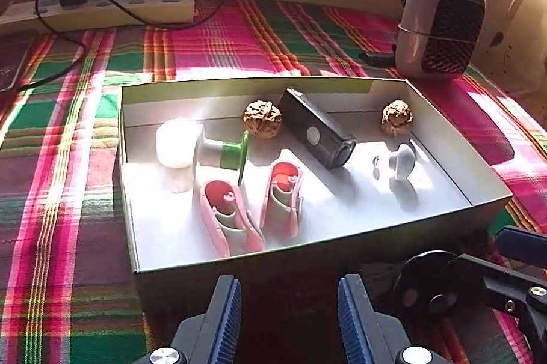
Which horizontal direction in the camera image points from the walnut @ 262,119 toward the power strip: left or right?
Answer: left
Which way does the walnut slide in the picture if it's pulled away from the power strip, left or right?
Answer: right
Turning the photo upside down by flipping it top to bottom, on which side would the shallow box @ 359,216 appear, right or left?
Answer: right
